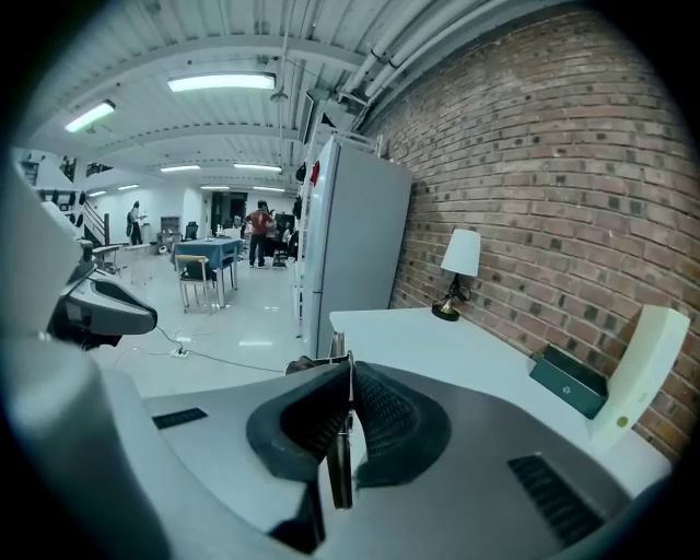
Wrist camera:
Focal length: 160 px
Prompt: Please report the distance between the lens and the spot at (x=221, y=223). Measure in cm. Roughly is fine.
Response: 399

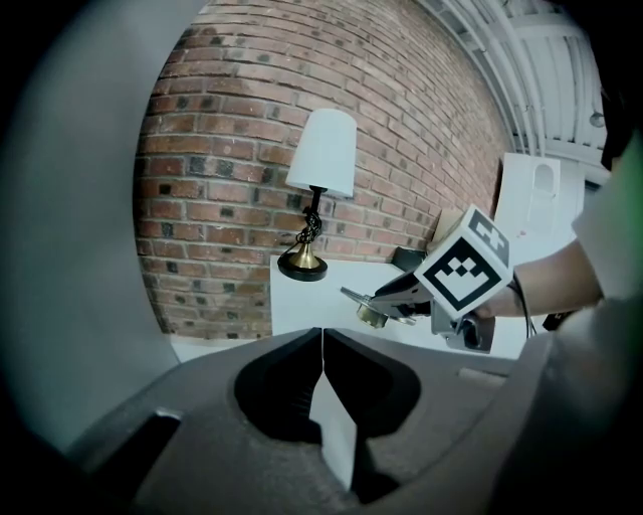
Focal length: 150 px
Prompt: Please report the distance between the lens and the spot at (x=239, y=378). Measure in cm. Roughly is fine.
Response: 5

